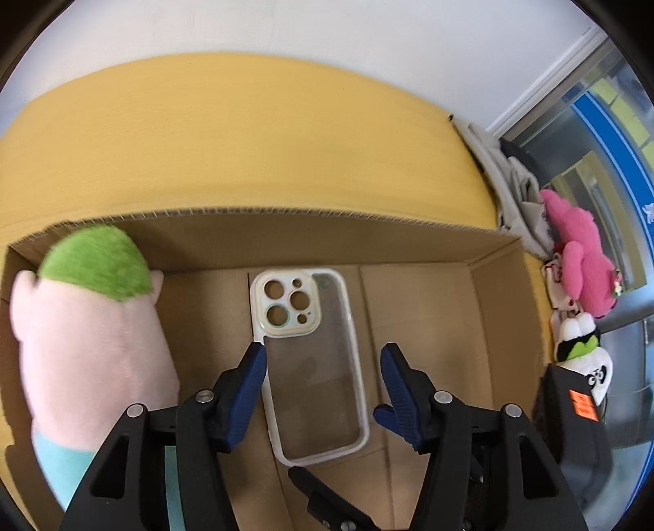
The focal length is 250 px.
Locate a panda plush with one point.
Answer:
(585,347)

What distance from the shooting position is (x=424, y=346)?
0.744 ft

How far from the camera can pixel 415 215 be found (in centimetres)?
29.3

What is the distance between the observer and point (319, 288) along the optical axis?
0.658 feet

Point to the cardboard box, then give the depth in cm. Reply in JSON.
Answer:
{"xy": [286, 229], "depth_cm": 14.3}

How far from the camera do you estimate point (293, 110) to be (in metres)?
0.288

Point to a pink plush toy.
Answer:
(90, 327)

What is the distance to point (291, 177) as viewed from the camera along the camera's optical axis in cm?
24.6

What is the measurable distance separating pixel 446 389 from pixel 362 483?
12.6cm

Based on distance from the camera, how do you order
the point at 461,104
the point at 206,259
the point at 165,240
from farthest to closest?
the point at 461,104 → the point at 206,259 → the point at 165,240

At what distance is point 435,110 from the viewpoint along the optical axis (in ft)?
1.559

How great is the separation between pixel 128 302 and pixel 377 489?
236mm

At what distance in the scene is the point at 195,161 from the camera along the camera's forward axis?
0.699ft

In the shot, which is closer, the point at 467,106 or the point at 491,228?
the point at 491,228

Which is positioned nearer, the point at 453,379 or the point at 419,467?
the point at 419,467

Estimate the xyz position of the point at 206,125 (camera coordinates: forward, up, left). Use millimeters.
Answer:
(233, 185, 139)

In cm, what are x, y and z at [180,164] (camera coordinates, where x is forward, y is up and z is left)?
(20.7, 11.9, 14.6)

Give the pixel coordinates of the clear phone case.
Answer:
(309, 360)

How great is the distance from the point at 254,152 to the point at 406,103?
1.306 ft

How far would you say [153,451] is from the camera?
0.172 ft

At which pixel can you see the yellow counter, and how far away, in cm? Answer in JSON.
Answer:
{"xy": [245, 143], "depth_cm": 24.1}
